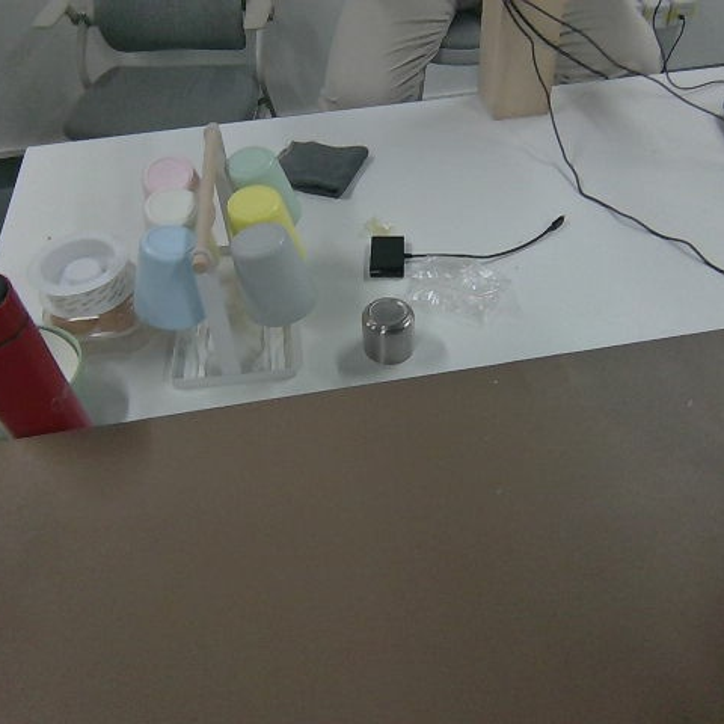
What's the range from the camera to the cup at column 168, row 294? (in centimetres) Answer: 64.5 cm
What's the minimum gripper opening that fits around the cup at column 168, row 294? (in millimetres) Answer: 57 mm
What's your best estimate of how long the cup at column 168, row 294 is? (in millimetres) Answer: 97 mm
